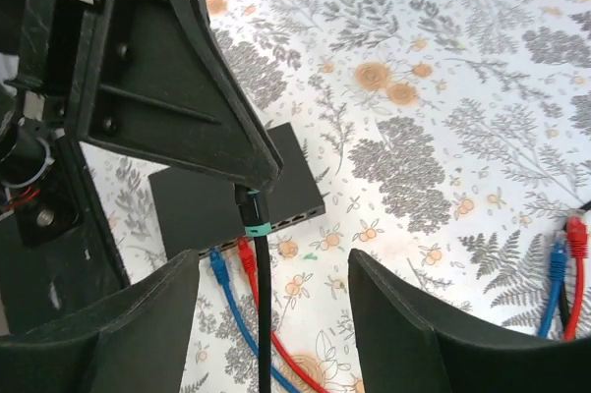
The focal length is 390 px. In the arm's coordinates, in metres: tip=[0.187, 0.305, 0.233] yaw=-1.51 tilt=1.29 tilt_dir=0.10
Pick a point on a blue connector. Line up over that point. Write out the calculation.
Blue connector: pixel (559, 249)
Where the gripper would land: (312, 328)
Error right in the image ≈ 0.213 m
Error up in the image ≈ 0.058 m
Image right, in the arm's axes = (cos(yaw), sin(yaw)) = (cos(-1.51), sin(-1.51)) = (0.061, -0.998)
Image up, in the arm's axes = (-sin(yaw), cos(yaw)) = (0.998, 0.061)
Move = error right · image right + error up · image up = 0.213 · (0.061, -0.998) + 0.058 · (0.998, 0.061) = (0.071, -0.209) m
Target = tip + move = (0.187, 0.305) + (0.071, -0.209) = (0.258, 0.096) m
Length of the move = √(0.071² + (-0.209)²) = 0.221 m
Lined up before moving (within 0.02 m)? 0.221 ≥ 0.02, so no
